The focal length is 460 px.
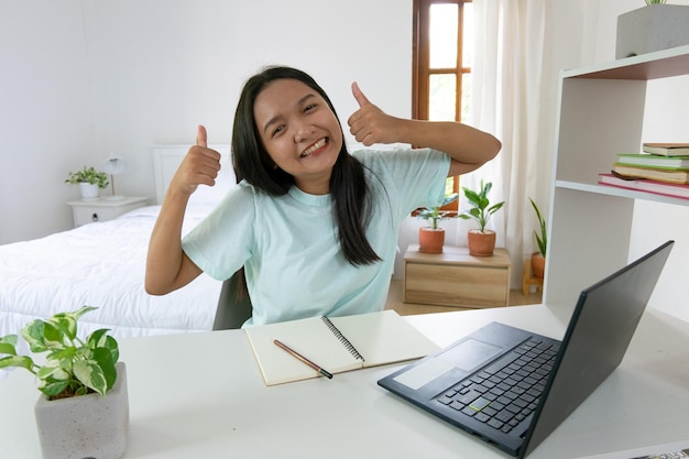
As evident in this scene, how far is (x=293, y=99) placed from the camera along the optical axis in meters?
1.04

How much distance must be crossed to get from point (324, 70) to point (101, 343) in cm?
331

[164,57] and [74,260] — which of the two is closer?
[74,260]

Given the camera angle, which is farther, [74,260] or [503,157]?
[503,157]

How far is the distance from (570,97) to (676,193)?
1.26 ft

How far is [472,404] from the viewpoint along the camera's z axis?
0.68m

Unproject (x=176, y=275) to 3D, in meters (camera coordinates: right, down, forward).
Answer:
(-0.36, 0.10, 0.99)

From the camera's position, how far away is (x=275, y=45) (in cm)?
364

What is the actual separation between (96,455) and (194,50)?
3.75m

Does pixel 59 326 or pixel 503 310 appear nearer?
pixel 59 326

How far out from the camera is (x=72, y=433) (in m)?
0.56

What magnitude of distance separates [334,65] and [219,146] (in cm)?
112

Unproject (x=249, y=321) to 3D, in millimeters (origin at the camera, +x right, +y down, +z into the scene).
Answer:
(-243, 236, 1178)

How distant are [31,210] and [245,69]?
200 centimetres

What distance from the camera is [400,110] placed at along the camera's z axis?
3.51 metres

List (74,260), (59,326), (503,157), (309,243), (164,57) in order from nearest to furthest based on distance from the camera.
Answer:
(59,326) < (309,243) < (74,260) < (503,157) < (164,57)

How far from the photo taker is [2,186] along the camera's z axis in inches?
131

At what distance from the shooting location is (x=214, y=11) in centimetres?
369

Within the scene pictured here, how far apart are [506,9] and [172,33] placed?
2.60 metres

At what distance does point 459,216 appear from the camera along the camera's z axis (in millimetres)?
3246

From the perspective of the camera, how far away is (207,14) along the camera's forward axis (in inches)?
146

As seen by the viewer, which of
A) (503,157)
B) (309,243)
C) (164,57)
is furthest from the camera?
(164,57)

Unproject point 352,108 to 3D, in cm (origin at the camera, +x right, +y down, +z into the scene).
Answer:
(6, -95, 361)
